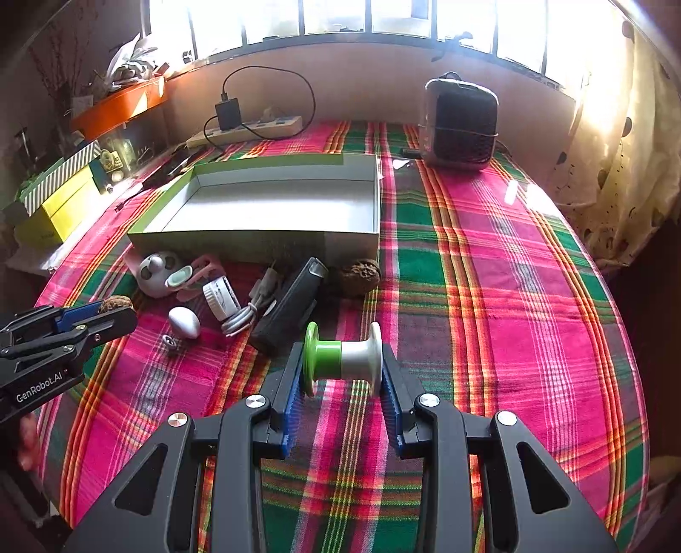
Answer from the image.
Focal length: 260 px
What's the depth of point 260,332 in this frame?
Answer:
It's roughly 13.8 centimeters from the lens.
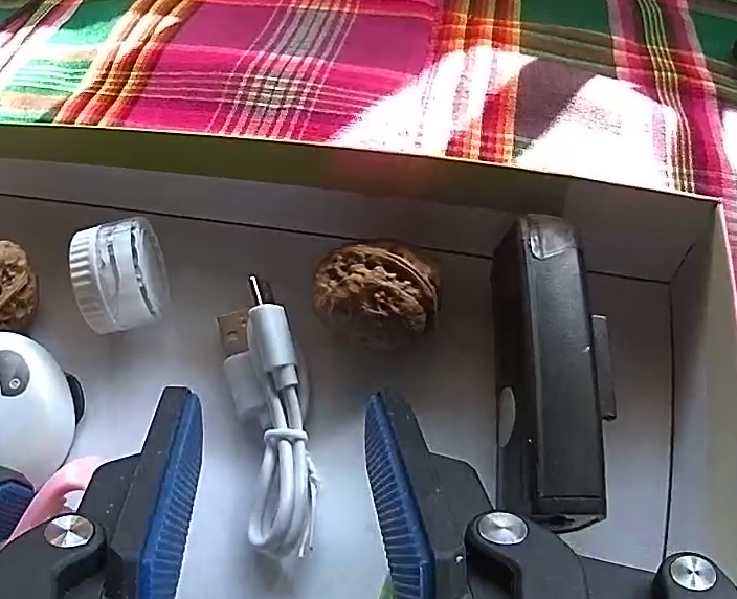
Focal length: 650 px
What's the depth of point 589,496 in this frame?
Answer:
It's roughly 11.3 centimeters from the lens.
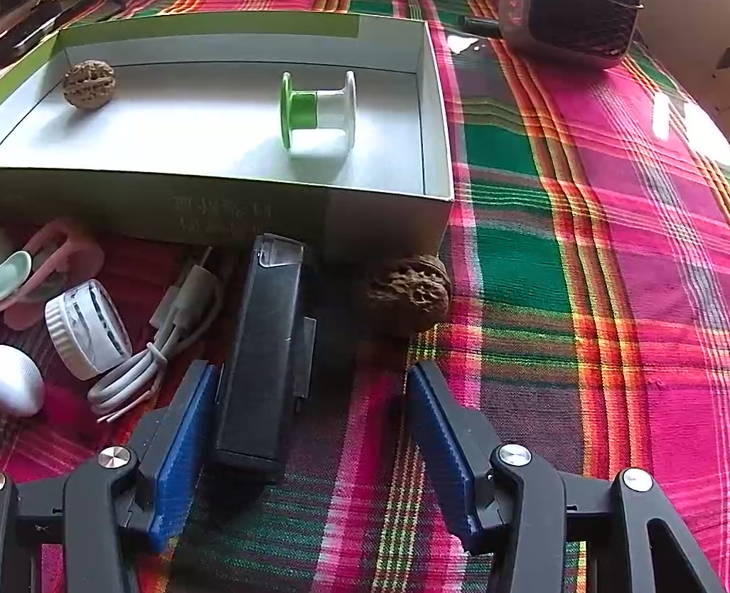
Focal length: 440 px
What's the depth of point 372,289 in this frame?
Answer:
It's roughly 12.5 centimeters from the lens.
